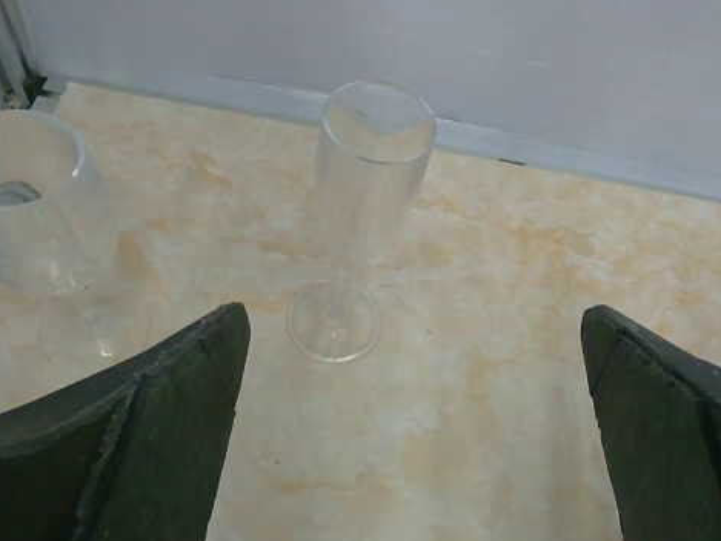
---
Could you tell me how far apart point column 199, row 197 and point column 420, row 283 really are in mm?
189 mm
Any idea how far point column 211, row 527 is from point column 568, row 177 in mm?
420 mm
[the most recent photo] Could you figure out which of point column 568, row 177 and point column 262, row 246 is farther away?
point column 568, row 177
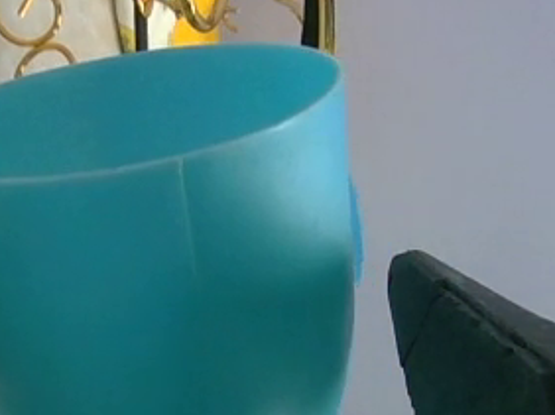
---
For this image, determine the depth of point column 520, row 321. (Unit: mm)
111 mm
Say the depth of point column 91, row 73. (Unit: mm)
163 mm
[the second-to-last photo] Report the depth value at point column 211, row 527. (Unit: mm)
371 mm
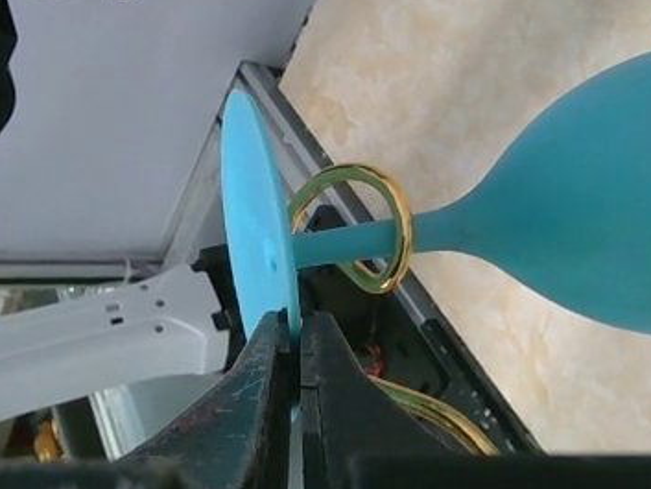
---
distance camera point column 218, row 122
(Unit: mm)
788 mm
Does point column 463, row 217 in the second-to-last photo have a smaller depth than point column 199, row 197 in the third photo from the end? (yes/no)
no
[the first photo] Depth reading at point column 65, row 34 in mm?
531 mm
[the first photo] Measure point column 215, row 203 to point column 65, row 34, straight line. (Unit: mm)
210 mm
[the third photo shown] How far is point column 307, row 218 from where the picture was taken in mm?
656 mm
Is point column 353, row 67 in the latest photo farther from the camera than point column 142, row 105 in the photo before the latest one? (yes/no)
yes
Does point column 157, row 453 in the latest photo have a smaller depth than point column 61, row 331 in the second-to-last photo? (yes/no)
yes
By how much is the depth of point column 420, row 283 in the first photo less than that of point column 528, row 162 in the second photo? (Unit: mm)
444 mm
